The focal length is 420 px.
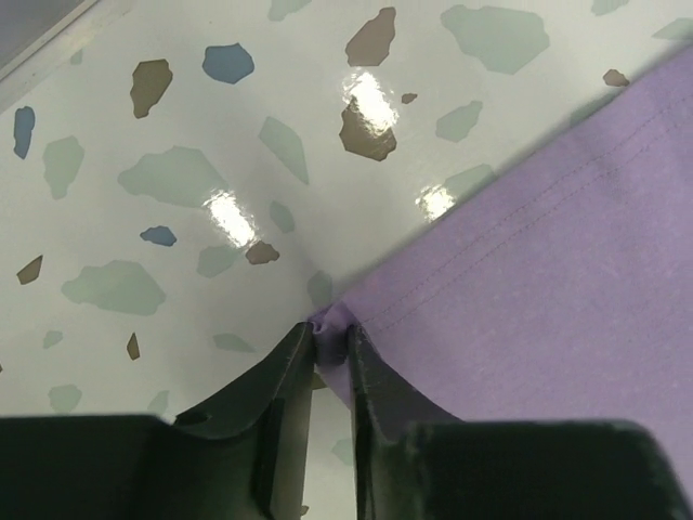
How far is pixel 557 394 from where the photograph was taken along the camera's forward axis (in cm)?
15.9

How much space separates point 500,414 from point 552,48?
13.0cm

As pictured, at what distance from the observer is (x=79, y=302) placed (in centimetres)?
14.6

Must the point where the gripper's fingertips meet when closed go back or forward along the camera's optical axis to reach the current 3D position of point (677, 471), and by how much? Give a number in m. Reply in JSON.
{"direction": "forward", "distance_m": 0.019}

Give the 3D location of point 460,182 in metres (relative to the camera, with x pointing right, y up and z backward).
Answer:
(0.036, 0.027, -0.142)

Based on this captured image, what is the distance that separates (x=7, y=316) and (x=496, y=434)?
175mm

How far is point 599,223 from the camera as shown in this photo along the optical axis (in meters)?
0.15

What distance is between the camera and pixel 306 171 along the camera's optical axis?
14.0cm

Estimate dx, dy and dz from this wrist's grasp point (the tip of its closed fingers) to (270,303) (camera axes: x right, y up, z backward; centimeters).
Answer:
(-2.1, 1.0, 0.0)

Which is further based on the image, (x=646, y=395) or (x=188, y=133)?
(x=646, y=395)

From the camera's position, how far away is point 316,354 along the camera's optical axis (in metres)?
0.15

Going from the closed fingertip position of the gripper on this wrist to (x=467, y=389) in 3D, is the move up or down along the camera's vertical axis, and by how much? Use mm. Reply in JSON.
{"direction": "down", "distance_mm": 23}

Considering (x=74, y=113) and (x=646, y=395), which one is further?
(x=646, y=395)

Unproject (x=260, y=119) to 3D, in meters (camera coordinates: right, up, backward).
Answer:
(-0.030, 0.046, -0.136)

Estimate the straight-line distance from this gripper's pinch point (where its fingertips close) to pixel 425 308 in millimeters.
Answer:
35

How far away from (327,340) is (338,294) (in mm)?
17

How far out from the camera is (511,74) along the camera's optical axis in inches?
5.32

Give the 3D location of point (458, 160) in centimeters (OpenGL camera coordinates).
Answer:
(3.5, 3.4, -14.0)

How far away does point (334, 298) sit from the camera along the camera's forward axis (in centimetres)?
14.9

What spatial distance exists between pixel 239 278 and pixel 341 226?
40mm

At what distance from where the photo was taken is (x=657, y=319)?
0.506 ft

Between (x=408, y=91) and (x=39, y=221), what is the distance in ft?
0.43

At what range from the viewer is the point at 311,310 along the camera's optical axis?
15.0 cm

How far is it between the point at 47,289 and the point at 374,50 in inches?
5.39
